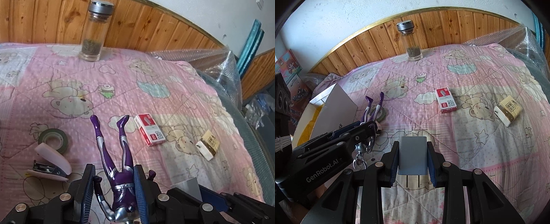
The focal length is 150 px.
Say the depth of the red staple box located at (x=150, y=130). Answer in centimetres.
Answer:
28.5 centimetres
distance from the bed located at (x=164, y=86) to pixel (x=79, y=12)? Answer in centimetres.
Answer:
37.4 centimetres
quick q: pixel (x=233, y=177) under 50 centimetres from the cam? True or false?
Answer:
true
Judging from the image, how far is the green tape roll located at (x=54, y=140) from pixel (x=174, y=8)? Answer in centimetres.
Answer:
63.0 centimetres
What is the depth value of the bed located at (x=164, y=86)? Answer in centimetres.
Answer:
47.4 centimetres
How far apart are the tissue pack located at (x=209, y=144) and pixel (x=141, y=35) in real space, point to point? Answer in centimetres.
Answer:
46.9 centimetres
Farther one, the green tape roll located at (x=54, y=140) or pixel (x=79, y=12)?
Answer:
pixel (x=79, y=12)
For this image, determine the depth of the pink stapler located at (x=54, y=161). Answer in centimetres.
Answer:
16.0 centimetres
